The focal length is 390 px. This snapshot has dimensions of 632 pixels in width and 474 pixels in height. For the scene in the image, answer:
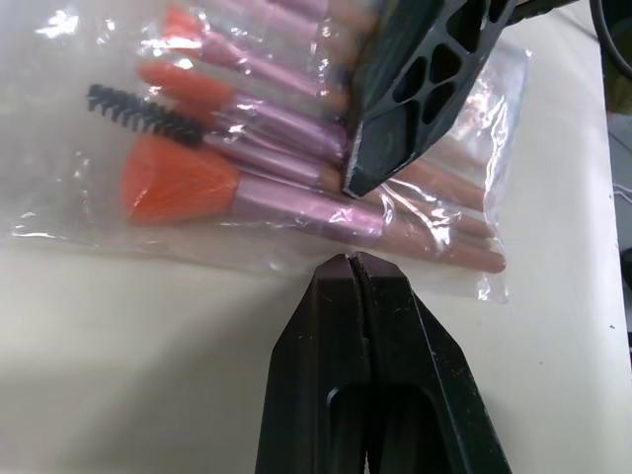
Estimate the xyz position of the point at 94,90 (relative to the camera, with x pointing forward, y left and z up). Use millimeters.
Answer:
(80, 46, 30)

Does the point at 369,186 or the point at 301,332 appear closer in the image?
the point at 301,332

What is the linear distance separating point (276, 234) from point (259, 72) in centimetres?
3.8

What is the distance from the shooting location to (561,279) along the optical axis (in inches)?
5.21

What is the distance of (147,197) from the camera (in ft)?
0.257

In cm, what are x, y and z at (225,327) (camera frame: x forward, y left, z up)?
(8.3, 1.9, -2.0)

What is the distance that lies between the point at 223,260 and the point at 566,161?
15.7 centimetres

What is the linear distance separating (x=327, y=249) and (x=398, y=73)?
43mm

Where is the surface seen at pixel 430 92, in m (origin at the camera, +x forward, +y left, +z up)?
(0.089, -0.026, 0.032)

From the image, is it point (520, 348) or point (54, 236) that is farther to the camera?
point (520, 348)

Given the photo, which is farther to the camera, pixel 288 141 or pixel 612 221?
pixel 612 221

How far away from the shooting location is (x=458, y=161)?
5.05 inches

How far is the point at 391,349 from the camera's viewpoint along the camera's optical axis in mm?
60

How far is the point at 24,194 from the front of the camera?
0.075 metres

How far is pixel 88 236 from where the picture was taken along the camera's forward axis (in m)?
0.075

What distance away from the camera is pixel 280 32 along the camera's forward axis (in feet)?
0.317

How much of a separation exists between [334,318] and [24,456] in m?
0.056

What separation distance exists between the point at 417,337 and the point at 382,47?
60mm

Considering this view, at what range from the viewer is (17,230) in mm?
75

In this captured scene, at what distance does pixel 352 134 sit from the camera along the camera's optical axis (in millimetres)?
89

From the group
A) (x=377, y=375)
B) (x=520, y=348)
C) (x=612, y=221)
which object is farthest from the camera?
(x=612, y=221)

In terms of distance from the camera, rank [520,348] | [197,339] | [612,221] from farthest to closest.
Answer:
1. [612,221]
2. [520,348]
3. [197,339]

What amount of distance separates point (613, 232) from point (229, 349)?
6.42 inches
